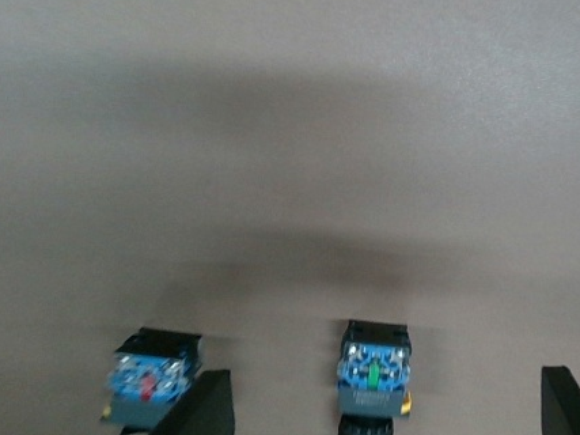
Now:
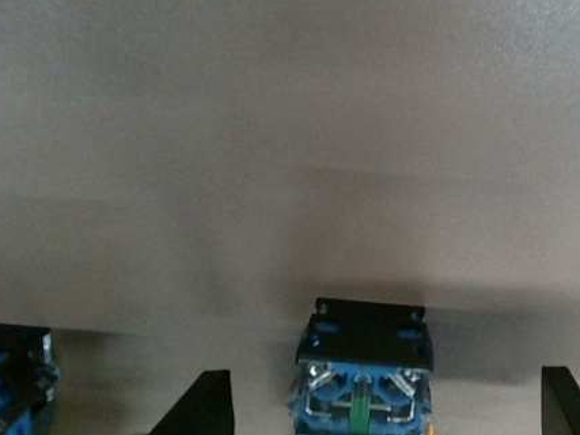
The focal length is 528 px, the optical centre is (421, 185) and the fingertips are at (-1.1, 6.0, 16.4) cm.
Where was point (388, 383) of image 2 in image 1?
[388, 357]
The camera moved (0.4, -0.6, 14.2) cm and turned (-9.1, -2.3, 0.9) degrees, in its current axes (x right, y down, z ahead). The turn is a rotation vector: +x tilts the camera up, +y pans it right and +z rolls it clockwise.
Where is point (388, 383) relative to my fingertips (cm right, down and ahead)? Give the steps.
Same point in image 1: (388, 357)
Lens distortion: small
Corrected for the turn = (388, 357) rotated by (9.1, 2.3, -0.9) degrees = (412, 268)
Parallax in y = 268 - 383 = -115 px
Pixels from centre = 268 - 185 = 83 px
Depth = (focal length * move down - pixels from centre * move ahead) / parallax = (528 * (-0.6) - 83 * 14.2) / (-115) = (-316.8 - 1178.6) / (-115) = -1495.4 / (-115) = 13.0 cm
Right of the camera = (x - centre x) * depth / focal length = (388 - 421) * 13.0 / 528 = -0.8 cm
Down from the camera = (y - centre y) * depth / focal length = (383 - 185) * 13.0 / 528 = 4.9 cm
Offset = (right, down, depth) - fingertips = (-0.8, 4.9, 13.0) - (-1.1, 6.0, 16.4) = (0.3, -1.1, -3.4) cm
Between the fingers? maybe
